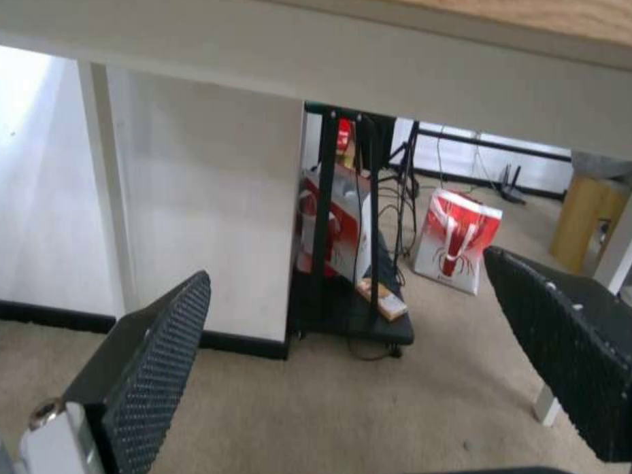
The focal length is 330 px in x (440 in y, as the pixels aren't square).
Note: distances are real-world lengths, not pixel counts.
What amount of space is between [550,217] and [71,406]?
10.339 feet

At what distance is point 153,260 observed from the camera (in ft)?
3.017

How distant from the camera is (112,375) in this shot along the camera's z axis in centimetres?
7.1

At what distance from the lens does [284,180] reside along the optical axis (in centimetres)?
84.8

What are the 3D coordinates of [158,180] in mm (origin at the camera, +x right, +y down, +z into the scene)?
(-402, -108, 847)

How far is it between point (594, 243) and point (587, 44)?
2704mm

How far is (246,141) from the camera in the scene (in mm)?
818

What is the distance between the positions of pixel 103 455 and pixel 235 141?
79.3 centimetres

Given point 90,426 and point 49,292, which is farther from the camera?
point 49,292

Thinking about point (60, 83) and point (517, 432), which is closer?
point (60, 83)

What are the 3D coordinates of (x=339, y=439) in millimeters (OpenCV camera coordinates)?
(61, 388, 834)

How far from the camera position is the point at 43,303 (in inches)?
38.03

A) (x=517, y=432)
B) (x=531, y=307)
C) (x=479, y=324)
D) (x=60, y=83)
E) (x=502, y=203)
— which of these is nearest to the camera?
(x=531, y=307)

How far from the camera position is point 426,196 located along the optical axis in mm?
2526

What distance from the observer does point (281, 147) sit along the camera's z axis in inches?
32.40

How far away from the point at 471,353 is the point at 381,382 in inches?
15.31

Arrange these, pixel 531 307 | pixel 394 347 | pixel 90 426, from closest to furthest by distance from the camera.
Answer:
pixel 90 426
pixel 531 307
pixel 394 347

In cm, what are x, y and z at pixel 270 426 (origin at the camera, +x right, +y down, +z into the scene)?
(-11.5, 36.3, 83.5)

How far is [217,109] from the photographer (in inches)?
31.26

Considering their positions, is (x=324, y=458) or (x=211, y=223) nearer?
(x=324, y=458)

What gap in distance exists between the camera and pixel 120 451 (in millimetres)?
69

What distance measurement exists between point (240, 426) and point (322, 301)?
1.382 feet

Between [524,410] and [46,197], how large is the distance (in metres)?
1.440
